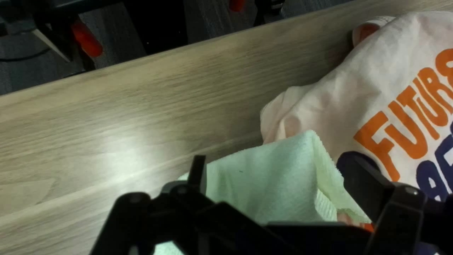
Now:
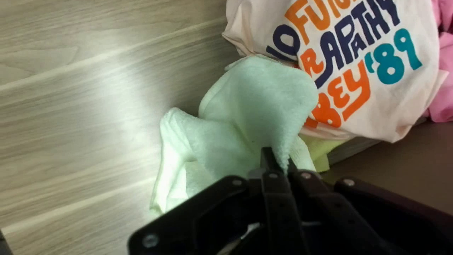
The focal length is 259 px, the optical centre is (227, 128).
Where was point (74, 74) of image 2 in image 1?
[44, 217]
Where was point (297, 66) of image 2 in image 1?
hidden
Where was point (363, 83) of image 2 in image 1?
out of view
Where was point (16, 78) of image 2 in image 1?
out of view
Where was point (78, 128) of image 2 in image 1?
out of view
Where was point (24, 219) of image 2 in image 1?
out of view
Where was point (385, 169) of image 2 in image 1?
out of view
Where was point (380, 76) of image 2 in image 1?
out of view
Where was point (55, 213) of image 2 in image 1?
out of view
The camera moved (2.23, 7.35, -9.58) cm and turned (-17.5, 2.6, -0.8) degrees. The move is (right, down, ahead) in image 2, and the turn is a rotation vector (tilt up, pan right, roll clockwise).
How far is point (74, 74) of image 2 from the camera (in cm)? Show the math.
In image 1: (44, 217)
Lens distortion: small
With the camera's turn undone = (44, 217) rotated by (17.5, -2.6, 0.8) degrees = (36, 134)
Parallax in y = 134 - 74 = 60 px
Pixels from centre = 134 - 128 = 6 px
Depth = (focal length * move down - pixels from centre * move ahead) / parallax = (259 * 7.35 - 6 * (-9.58)) / 60 = (1903.65 - (-57.48)) / 60 = 1961.13 / 60 = 32.7 cm
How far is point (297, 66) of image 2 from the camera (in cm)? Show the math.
In image 1: hidden, so can't triangulate
Depth ≈ 29.6 cm
